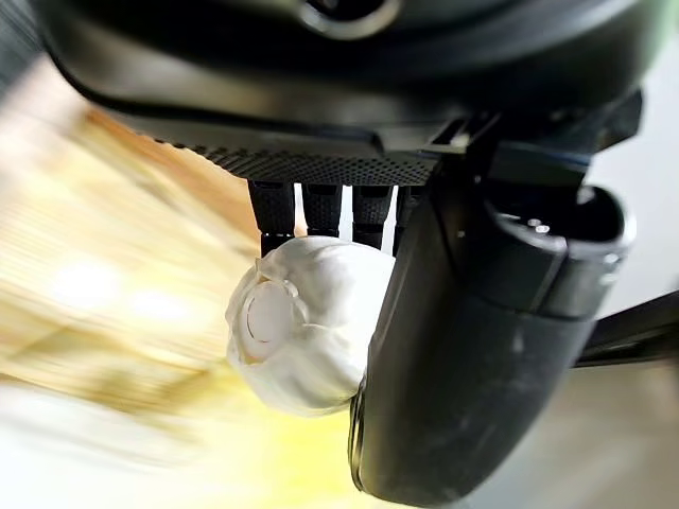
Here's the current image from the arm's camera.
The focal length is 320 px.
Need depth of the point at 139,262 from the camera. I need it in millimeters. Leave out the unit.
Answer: 161
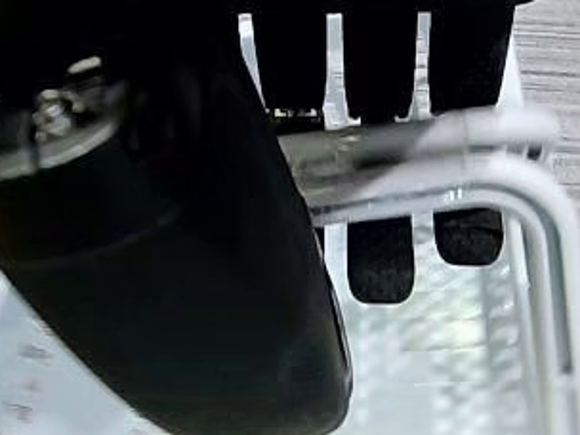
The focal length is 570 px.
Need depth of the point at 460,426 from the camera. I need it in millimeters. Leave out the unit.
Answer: 408
